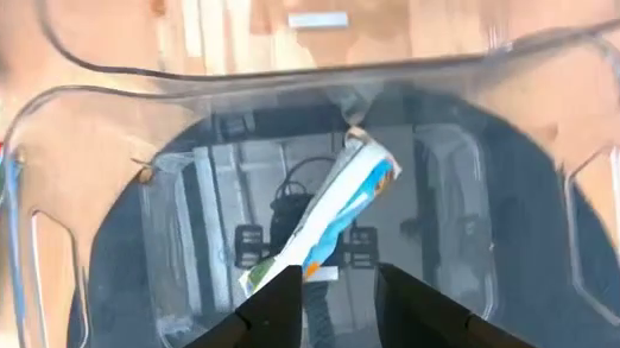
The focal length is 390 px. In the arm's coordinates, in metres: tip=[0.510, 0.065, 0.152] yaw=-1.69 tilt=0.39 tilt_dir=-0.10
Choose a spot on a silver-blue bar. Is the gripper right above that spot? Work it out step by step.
Silver-blue bar: pixel (323, 214)
Going straight down, the gripper lands at: (312, 259)
Offset right in the picture ≈ 0.007 m
Offset up in the picture ≈ 0.026 m
Picture right, in the arm's axes = (cos(yaw), sin(yaw)) = (cos(-1.69), sin(-1.69)) = (-0.119, -0.993)
Picture up, in the arm's axes = (-sin(yaw), cos(yaw)) = (0.993, -0.119)
Move = offset right × picture right + offset up × picture up = 0.007 × (-0.119, -0.993) + 0.026 × (0.993, -0.119) = (0.025, -0.010) m
Target = tip + move = (0.510, 0.065) + (0.025, -0.010) = (0.535, 0.055) m
Distance to move = √(0.025² + (-0.010)²) = 0.027 m
Lined up (within 0.02 m)? 0.027 ≥ 0.02, so no
